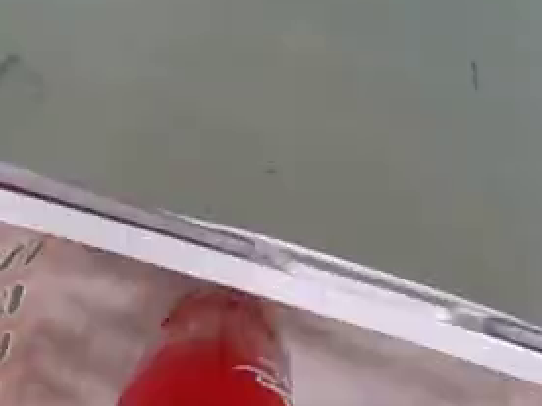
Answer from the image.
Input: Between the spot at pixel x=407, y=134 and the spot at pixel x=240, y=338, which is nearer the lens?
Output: The spot at pixel x=240, y=338.
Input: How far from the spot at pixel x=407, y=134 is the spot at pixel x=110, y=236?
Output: 19.0 cm.
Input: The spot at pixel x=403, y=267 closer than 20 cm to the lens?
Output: No.
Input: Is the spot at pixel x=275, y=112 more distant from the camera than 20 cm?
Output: Yes.
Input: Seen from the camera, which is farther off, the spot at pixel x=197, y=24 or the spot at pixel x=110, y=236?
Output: The spot at pixel x=197, y=24.
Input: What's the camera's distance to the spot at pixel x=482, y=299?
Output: 33.9 cm.
